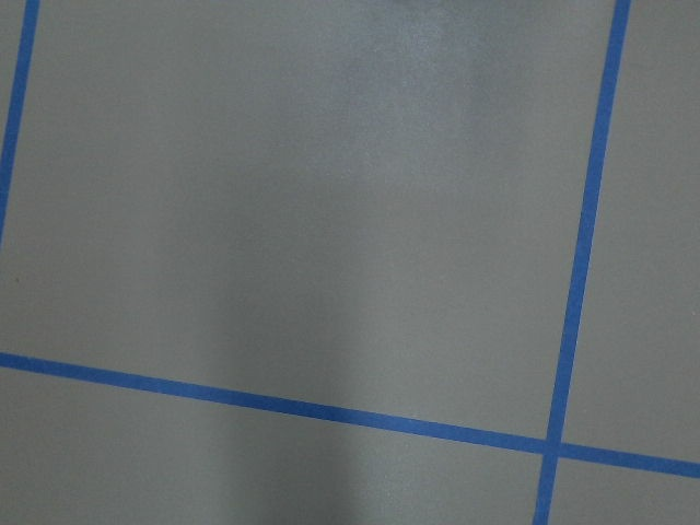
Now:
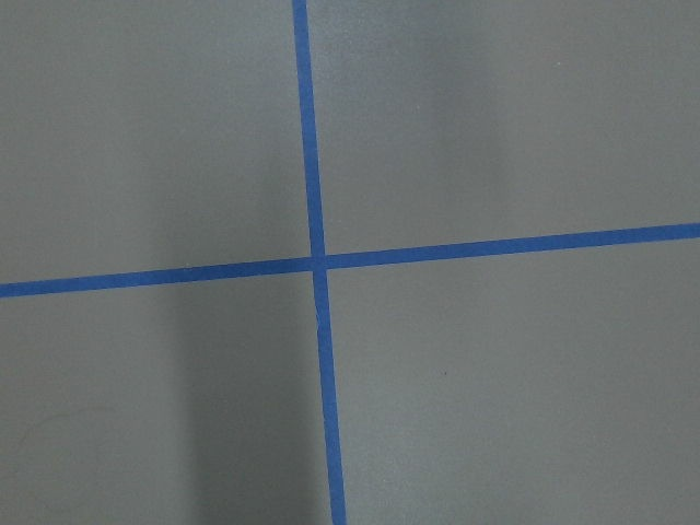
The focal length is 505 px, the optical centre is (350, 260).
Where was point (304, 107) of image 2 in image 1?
[572, 282]
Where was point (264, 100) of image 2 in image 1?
[531, 264]
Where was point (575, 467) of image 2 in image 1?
out of view
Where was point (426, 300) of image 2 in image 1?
[649, 509]
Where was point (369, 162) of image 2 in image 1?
[626, 356]
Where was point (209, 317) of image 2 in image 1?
[421, 473]
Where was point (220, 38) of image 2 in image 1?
[500, 188]
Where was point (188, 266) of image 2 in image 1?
[412, 415]
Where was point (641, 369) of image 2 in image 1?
out of view
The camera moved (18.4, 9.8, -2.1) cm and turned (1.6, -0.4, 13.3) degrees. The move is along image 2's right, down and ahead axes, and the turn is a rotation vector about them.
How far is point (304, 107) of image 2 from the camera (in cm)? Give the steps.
In image 1: (572, 282)
Lens distortion: small
With the camera's turn undone = (572, 282) rotated by (-1.6, 0.4, -13.3) degrees = (577, 244)
Parallax in x = 577 - 304 = 273 px
Pixels from centre = 577 - 350 = 227 px
Depth = (focal length * move right - pixels from centre * move ahead) / parallax = (505 * 18.4 - 227 * (-2.1)) / 273 = (9292 - (-476.7)) / 273 = 9768.7 / 273 = 35.8 cm
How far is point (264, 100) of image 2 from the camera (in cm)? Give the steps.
In image 1: (531, 264)
Lens distortion: small
With the camera's turn undone = (531, 264) rotated by (-1.6, 0.4, -13.3) degrees = (533, 236)
Parallax in x = 533 - 264 = 269 px
Pixels from centre = 533 - 350 = 183 px
Depth = (focal length * move right - pixels from centre * move ahead) / parallax = (505 * 18.4 - 183 * (-2.1)) / 269 = (9292 - (-384.3)) / 269 = 9676.3 / 269 = 36.0 cm
